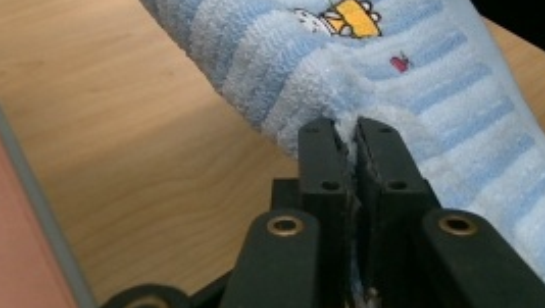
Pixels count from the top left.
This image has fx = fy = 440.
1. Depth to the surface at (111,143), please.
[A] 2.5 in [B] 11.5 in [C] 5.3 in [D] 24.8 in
B
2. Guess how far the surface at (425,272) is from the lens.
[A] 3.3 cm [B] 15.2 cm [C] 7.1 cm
C
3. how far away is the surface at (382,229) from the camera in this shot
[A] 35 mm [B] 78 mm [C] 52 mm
B
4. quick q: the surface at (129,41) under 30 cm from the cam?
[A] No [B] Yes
A
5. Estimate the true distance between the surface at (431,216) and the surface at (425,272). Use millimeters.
9 mm
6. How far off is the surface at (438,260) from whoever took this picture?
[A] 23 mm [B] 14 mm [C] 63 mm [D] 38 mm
C
